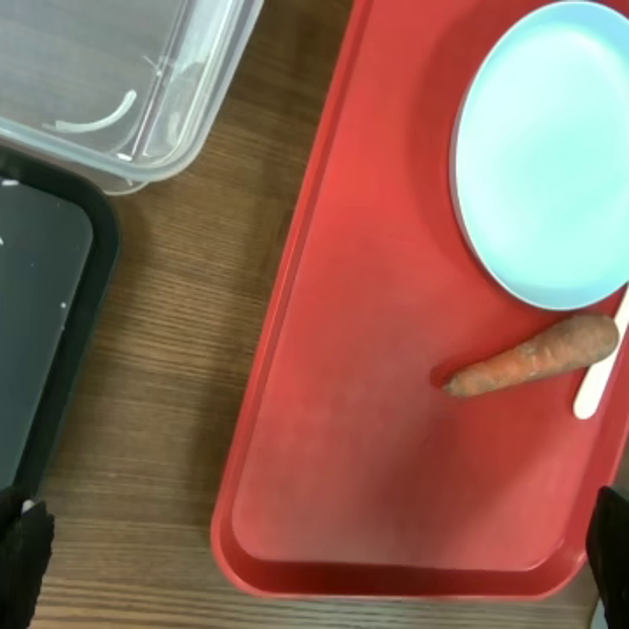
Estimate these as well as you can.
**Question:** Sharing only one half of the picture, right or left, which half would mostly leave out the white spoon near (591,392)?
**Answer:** left

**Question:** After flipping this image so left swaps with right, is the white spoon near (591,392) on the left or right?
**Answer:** left

